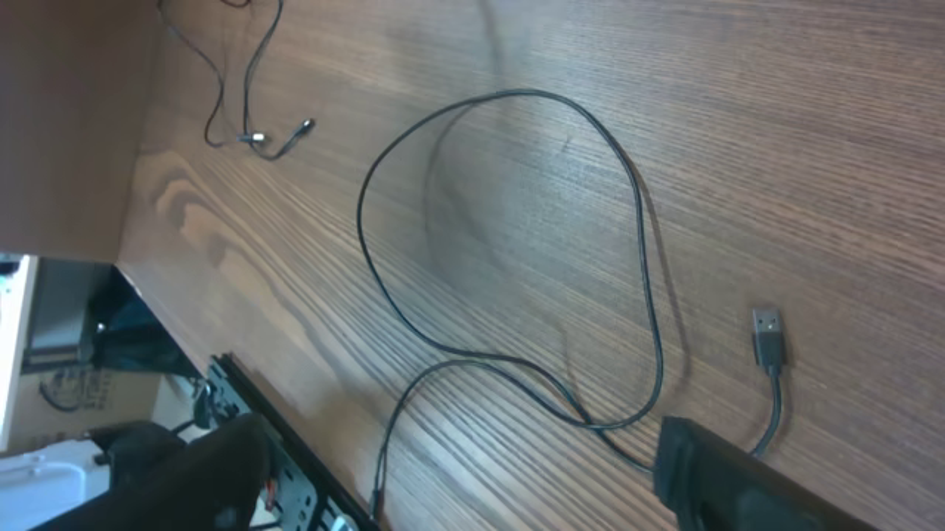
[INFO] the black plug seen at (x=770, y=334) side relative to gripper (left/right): right
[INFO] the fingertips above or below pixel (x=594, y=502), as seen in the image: above
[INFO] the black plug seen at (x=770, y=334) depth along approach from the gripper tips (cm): 14.1
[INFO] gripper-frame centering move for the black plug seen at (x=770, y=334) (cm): 15.8 right; 6.6 down
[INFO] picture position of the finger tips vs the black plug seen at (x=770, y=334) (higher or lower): lower
